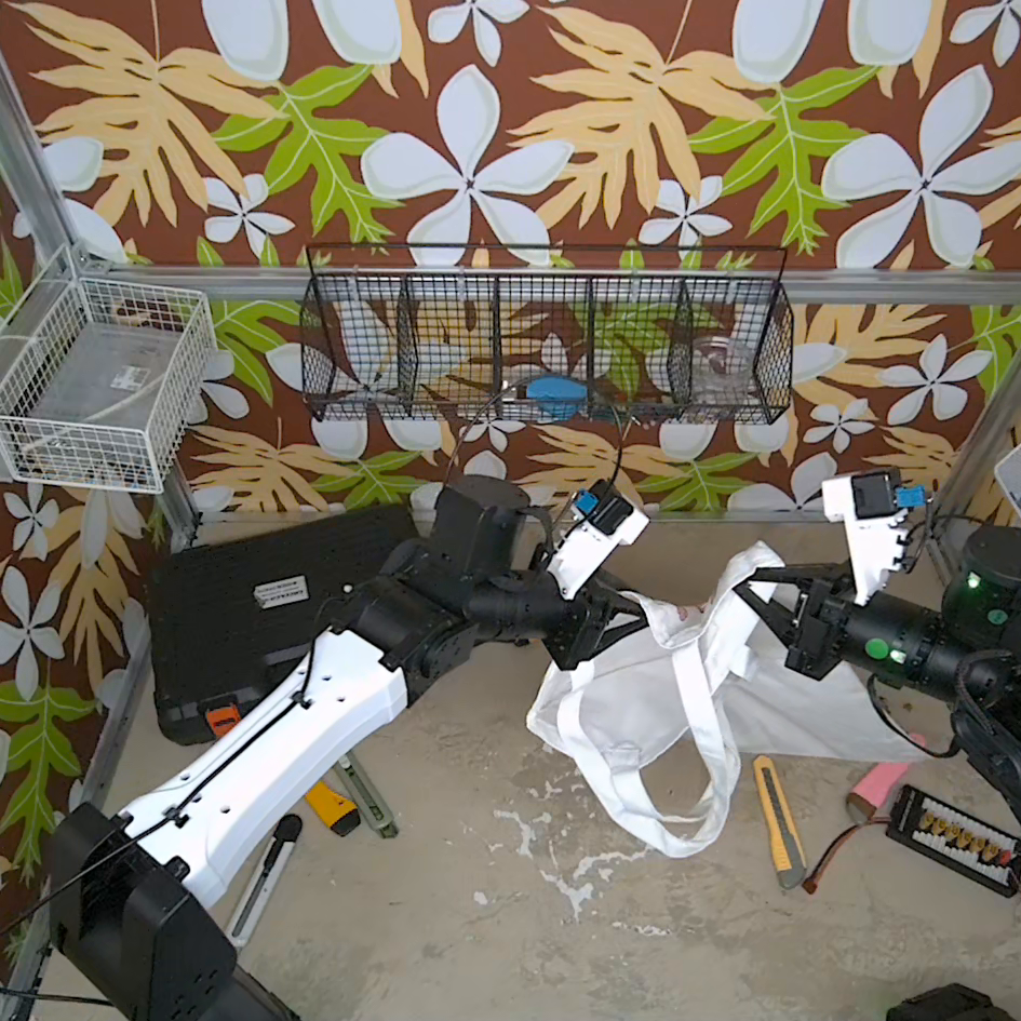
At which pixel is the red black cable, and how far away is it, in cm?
(837, 840), 90.9 cm
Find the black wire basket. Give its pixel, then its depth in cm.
(648, 335), 99.3 cm
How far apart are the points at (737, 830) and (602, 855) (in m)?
0.16
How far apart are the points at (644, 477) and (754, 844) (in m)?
0.57
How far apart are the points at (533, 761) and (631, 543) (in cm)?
42.5
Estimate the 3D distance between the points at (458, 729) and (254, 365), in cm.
55.7
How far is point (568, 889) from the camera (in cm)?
87.5
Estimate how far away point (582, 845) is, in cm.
90.7
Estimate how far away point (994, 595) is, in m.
0.47
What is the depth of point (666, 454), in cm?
118.4
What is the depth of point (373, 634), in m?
0.53
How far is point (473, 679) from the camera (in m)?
1.06
